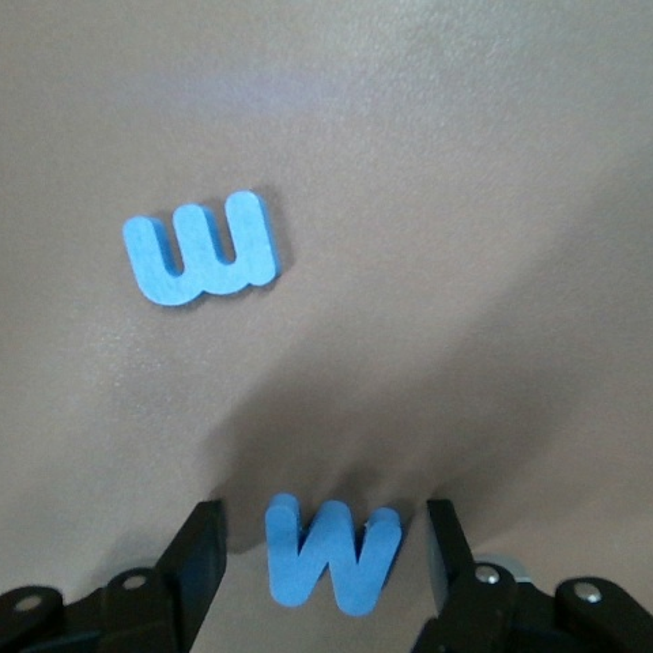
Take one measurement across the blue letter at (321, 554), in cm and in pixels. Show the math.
Real size ≈ 3.5 cm
Endpoints: (268, 547), (390, 564)
Size in pixels = √((390 - 268)² + (564 - 547)²) = 123 px
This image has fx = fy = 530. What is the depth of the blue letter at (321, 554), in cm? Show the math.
Depth = focal length × real size / size in pixels = 530 × 3.5 / 123 = 15.1 cm
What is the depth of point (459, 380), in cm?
14.6
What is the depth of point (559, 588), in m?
0.106
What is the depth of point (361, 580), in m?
0.150
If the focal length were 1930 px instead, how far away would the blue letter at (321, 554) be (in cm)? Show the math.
Depth = focal length × real size / size in pixels = 1930 × 3.5 / 123 = 54.9 cm
